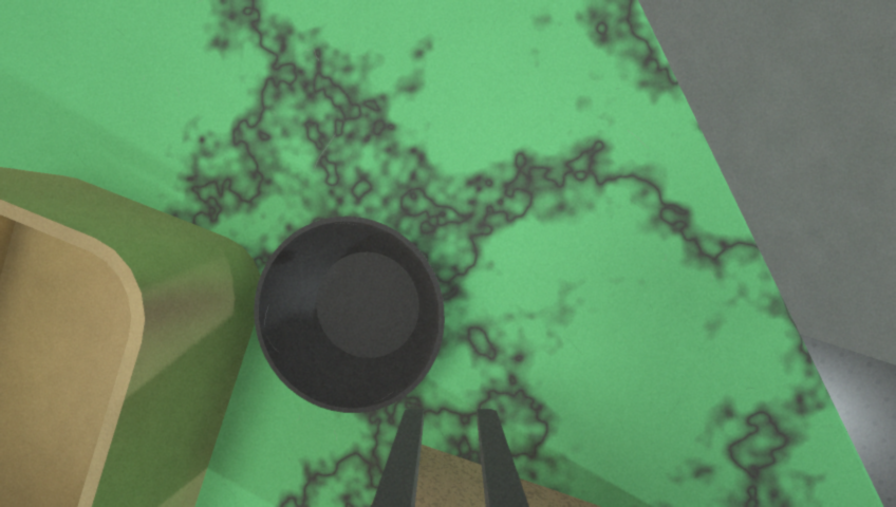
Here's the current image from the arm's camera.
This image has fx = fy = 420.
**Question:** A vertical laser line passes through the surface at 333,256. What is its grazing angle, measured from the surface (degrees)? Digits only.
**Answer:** 39

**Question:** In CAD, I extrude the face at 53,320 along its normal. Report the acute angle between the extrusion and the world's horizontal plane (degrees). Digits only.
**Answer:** 90

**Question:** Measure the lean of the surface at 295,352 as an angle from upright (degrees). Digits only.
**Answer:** 27

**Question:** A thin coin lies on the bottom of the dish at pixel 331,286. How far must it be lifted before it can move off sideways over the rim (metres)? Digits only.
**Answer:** 0.026

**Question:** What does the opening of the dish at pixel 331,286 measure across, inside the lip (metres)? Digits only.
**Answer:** 0.076

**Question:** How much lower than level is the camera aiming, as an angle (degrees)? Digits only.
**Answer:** 82

